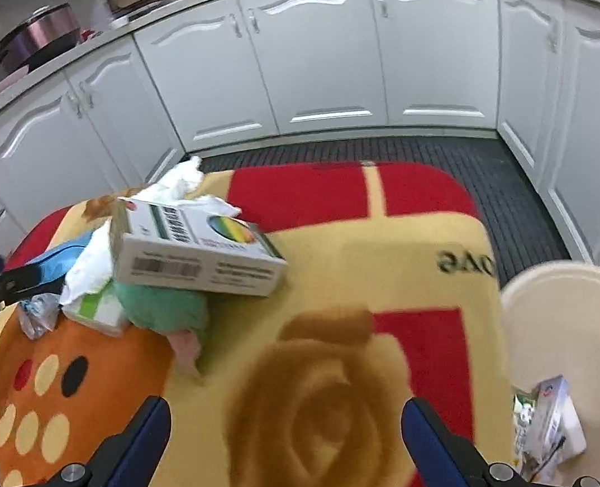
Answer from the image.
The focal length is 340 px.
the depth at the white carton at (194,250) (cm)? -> 17.6 centimeters
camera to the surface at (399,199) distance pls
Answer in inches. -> 10.5 inches
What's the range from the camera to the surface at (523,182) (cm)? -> 103.8 centimeters
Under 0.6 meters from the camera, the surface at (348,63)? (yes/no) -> no
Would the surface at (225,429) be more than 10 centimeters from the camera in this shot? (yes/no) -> yes
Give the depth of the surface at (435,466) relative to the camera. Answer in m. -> 0.073 meters
